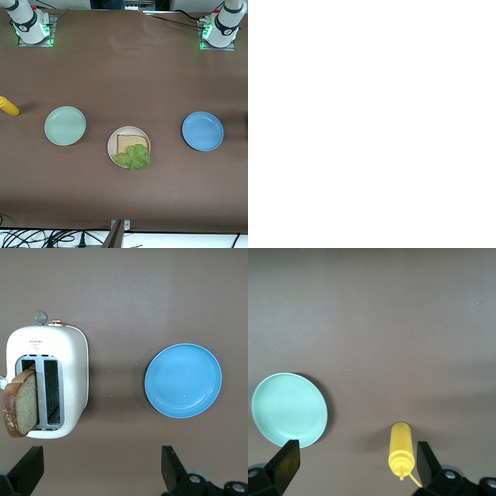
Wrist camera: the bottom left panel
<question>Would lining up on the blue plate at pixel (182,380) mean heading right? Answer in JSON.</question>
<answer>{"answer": true}</answer>
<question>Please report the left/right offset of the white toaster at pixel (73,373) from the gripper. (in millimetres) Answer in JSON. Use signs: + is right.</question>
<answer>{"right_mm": -70}</answer>
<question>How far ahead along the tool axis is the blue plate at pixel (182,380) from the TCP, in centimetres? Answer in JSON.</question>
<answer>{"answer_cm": 36.9}</answer>
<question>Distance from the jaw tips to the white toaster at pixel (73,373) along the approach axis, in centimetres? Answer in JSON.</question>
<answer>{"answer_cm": 21.9}</answer>
